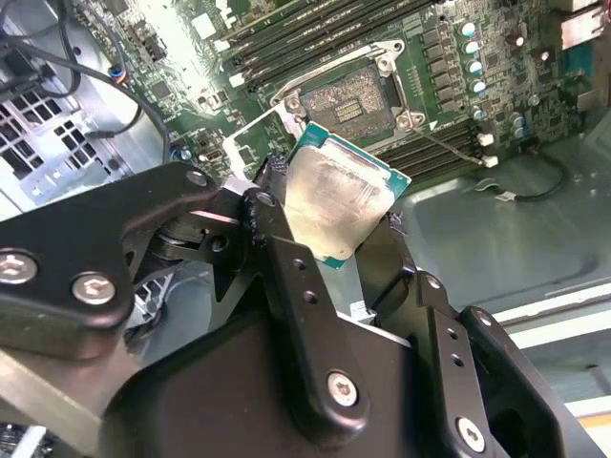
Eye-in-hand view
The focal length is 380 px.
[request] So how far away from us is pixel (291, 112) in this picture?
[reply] 282 millimetres.
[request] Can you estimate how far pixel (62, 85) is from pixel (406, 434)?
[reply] 344 millimetres.
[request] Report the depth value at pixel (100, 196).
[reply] 81 millimetres.
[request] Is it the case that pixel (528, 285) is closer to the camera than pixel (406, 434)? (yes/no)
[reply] No.
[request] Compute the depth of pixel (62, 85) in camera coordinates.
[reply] 296 millimetres.
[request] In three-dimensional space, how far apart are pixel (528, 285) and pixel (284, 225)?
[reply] 178 millimetres.
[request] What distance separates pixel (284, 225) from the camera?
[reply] 106 millimetres.
